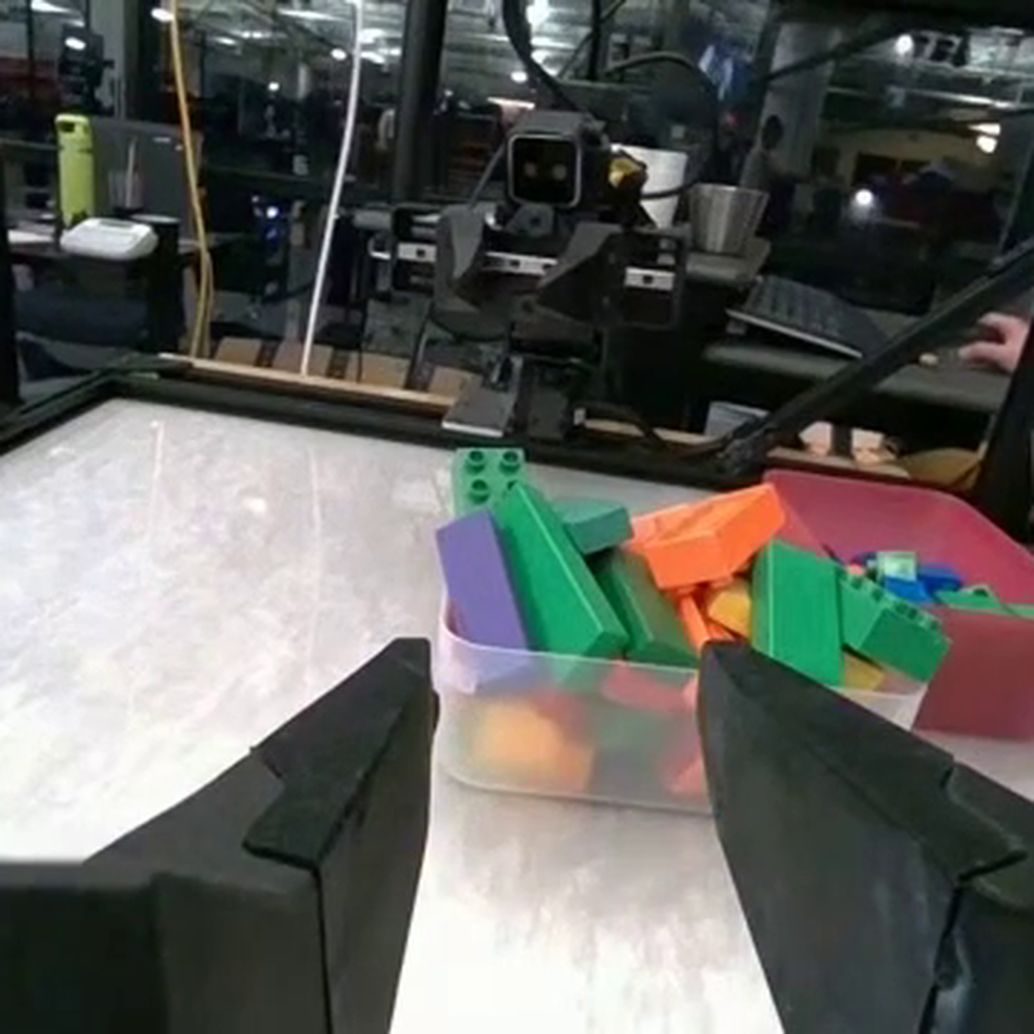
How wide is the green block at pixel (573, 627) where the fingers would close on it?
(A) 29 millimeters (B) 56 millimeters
A
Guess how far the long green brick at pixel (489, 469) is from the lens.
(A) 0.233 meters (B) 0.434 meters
B
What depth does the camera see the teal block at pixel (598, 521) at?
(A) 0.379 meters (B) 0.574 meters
A
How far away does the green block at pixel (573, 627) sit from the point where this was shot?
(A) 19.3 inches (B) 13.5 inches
B
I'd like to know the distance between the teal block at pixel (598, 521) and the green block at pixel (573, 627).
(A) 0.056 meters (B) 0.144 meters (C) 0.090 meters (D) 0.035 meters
A
